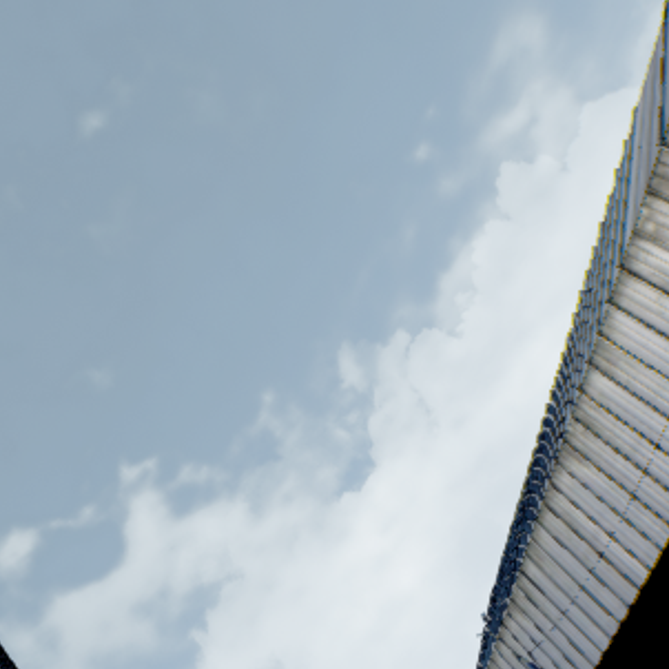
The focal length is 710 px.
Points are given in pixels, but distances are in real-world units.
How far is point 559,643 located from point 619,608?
6431mm

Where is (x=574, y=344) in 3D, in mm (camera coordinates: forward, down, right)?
(37258, 854, 11267)

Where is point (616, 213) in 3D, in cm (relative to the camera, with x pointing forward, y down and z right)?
(3257, -458, 1118)

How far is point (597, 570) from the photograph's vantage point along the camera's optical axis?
110ft

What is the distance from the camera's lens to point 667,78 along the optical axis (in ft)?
87.9

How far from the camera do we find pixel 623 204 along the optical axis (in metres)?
30.2

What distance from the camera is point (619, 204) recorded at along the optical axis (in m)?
33.0

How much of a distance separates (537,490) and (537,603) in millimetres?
5980

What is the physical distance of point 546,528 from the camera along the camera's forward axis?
35571mm

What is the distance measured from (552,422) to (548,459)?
8.88 ft

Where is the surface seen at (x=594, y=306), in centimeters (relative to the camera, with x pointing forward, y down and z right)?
(3240, -81, 1049)

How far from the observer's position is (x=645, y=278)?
26282 mm

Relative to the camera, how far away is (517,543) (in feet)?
147

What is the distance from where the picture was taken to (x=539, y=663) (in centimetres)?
4030

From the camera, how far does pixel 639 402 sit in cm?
2823
